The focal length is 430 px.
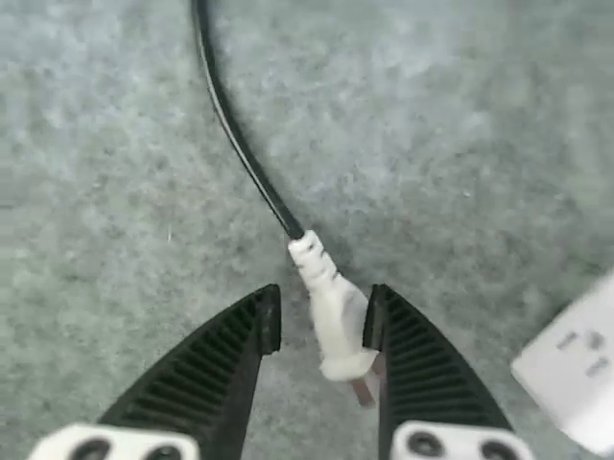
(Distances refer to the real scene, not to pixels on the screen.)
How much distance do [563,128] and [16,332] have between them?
168mm

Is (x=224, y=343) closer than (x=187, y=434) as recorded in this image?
No

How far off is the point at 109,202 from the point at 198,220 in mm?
24

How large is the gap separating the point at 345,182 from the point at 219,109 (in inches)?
1.54

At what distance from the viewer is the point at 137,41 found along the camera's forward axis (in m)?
0.11

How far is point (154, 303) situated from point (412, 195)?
8.2cm

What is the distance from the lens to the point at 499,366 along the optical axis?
14.7 centimetres

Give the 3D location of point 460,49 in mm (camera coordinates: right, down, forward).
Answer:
(38, -47, 114)

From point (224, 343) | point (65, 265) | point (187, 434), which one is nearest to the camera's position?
point (187, 434)

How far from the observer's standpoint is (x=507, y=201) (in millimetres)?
128

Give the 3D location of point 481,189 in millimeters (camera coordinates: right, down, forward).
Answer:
(48, -12, 126)

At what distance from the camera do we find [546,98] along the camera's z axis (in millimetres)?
120

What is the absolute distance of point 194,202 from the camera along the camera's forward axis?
12.0 centimetres

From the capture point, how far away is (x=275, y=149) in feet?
0.38

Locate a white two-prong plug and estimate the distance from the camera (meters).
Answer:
(335,321), 0.122 meters

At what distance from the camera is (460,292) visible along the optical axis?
137 mm

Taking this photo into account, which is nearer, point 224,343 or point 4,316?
point 224,343

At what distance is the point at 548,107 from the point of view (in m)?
0.12
